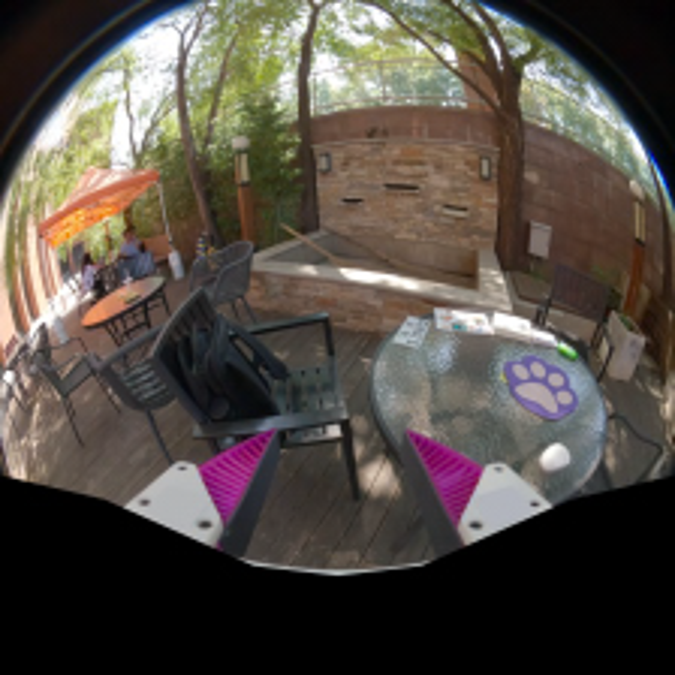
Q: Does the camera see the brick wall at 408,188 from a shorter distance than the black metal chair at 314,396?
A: nope
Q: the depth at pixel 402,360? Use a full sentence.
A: The distance from the camera to pixel 402,360 is 0.72m.
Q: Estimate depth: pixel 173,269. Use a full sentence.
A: Pixel 173,269 is at a depth of 3.83m.
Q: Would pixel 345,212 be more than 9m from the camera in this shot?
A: nope
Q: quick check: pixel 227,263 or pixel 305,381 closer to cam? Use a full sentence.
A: In the depth comparison of pixel 227,263 and pixel 305,381, the closer one is pixel 305,381.
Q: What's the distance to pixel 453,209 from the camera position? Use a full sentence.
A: Relative to the camera, pixel 453,209 sits at a depth of 2.83m.
